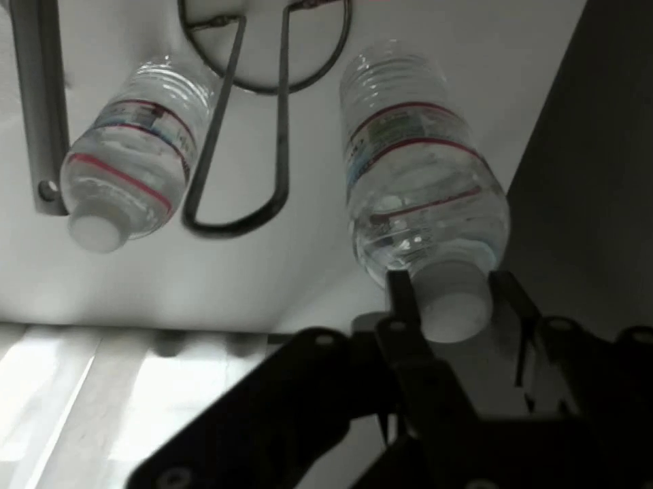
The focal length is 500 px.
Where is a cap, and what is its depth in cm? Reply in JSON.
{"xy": [449, 284], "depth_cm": 15.6}
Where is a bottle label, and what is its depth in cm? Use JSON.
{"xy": [144, 116], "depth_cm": 29.3}
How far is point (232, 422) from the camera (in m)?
0.091
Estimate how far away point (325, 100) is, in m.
0.423
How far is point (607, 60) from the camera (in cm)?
94.0
